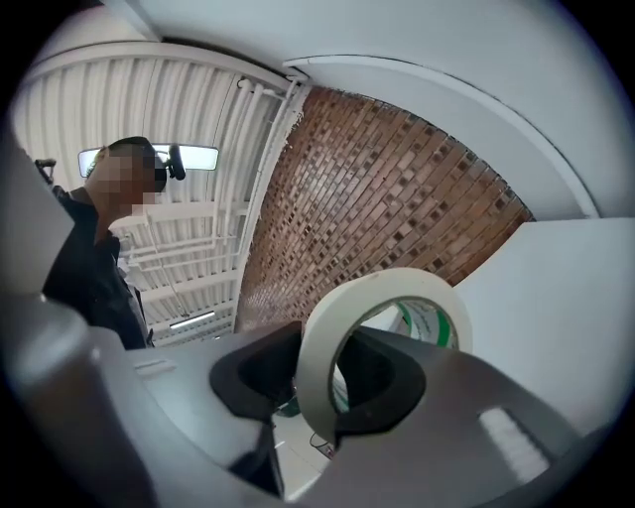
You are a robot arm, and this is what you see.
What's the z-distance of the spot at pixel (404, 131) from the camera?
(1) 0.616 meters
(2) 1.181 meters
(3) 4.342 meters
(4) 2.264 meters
(1) 0.616 meters
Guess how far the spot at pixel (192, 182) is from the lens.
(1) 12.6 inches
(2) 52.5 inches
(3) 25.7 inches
(2) 52.5 inches
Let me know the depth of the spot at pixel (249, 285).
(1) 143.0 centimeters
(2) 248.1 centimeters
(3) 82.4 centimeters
(2) 248.1 centimeters
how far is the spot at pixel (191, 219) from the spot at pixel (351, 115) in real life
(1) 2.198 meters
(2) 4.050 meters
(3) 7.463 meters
(1) 2.198 meters
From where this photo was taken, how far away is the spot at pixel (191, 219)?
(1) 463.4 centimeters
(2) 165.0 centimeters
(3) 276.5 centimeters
(2) 165.0 centimeters
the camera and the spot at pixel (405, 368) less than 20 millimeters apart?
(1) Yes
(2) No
(2) No
